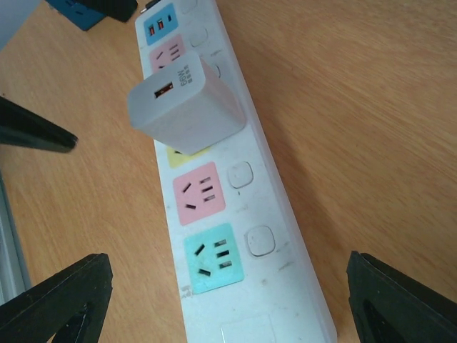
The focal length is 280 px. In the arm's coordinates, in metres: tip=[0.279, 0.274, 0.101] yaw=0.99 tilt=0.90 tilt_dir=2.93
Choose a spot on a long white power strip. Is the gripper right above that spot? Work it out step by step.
Long white power strip: at (248, 285)
Going straight down, the gripper lands at: (275, 272)
Error right in the picture: about -0.016 m
Error up in the picture: about -0.007 m
Picture right, in the arm's axes = (cos(yaw), sin(yaw)) = (cos(0.99), sin(0.99)) = (0.549, 0.836)
Picture up, in the arm's axes = (-sin(yaw), cos(yaw)) = (-0.836, 0.549)
Move = error right * picture right + error up * picture up = -0.016 * (0.549, 0.836) + (-0.007) * (-0.836, 0.549) = (-0.003, -0.017) m
Target = tip + move = (0.279, 0.274) + (-0.003, -0.017) = (0.276, 0.257) m
Length of the move = sqrt((-0.003)^2 + (-0.017)^2) = 0.017 m
Lined up (within 0.02 m)? 0.017 < 0.02, so yes
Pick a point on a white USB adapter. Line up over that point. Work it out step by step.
White USB adapter: at (183, 106)
Going straight down, the gripper lands at: (275, 272)
Error right in the picture: about -0.030 m
Error up in the picture: about 0.078 m
Picture right, in the arm's axes = (cos(yaw), sin(yaw)) = (cos(0.99), sin(0.99)) = (0.549, 0.836)
Picture up, in the arm's axes = (-sin(yaw), cos(yaw)) = (-0.836, 0.549)
Move = error right * picture right + error up * picture up = -0.030 * (0.549, 0.836) + 0.078 * (-0.836, 0.549) = (-0.082, 0.018) m
Target = tip + move = (0.279, 0.274) + (-0.082, 0.018) = (0.197, 0.292) m
Length of the move = sqrt((-0.082)^2 + 0.018^2) = 0.084 m
Lined up before the move (within 0.02 m)? 0.084 >= 0.02, so no
